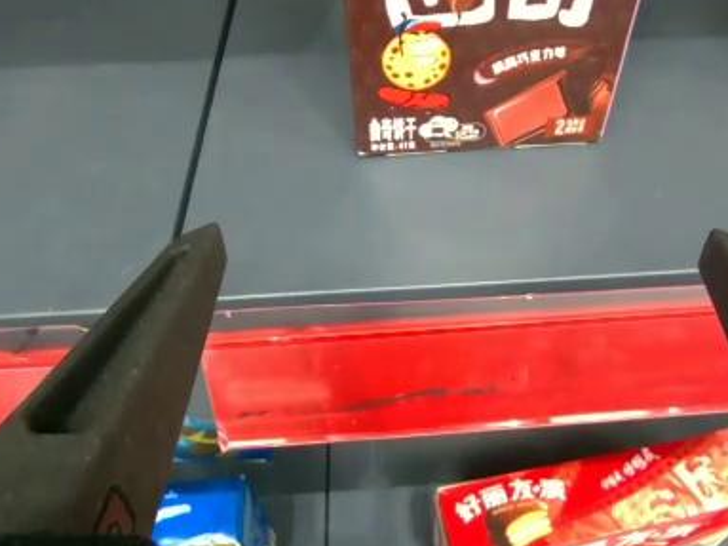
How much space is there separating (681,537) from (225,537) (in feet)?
1.099

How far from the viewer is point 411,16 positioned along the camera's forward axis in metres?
0.181

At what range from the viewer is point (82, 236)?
0.208 meters

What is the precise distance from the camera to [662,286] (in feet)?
0.583

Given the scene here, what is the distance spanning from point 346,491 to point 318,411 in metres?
0.411

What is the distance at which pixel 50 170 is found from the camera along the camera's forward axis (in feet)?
0.754

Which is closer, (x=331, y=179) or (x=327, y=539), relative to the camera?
(x=331, y=179)

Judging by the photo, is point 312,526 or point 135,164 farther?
point 312,526

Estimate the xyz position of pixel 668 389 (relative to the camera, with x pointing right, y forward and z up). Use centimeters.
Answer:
(9.8, 19.1, -3.7)

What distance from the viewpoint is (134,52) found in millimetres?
273

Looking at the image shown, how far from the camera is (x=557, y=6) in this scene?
178 millimetres

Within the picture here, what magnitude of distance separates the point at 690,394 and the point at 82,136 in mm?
233

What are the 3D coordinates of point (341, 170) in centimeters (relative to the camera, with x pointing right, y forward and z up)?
(-0.7, 21.7, 3.6)

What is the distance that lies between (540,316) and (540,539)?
0.312m

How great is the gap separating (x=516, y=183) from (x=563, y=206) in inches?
0.71

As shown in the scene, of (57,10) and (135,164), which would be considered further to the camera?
(57,10)

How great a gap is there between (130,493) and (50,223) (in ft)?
0.503

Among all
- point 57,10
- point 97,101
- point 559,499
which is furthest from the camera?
point 559,499

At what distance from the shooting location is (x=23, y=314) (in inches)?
7.49

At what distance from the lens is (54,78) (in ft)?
0.870

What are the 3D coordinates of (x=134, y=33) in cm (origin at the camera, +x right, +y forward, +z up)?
(-10.1, 28.3, 10.6)

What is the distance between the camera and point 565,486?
1.465 feet

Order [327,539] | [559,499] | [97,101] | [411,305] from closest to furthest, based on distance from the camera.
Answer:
1. [411,305]
2. [97,101]
3. [559,499]
4. [327,539]
